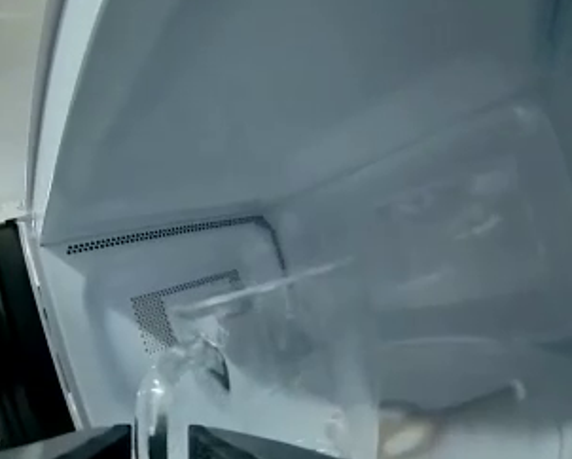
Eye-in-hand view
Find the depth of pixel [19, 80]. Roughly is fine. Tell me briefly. The estimated depth of pixel [19, 80] from the camera is 175 cm.
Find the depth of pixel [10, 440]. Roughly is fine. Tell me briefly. The estimated depth of pixel [10, 440] from the camera is 11 cm.
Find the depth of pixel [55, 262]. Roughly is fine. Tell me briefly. The estimated depth of pixel [55, 262] from the camera is 17 cm.
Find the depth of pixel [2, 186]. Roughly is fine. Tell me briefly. The estimated depth of pixel [2, 186] from the camera is 162 cm.
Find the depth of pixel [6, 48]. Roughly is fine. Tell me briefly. The estimated depth of pixel [6, 48] from the camera is 148 cm.
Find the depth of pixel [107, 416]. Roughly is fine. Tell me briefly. The estimated depth of pixel [107, 416] from the camera is 16 cm.
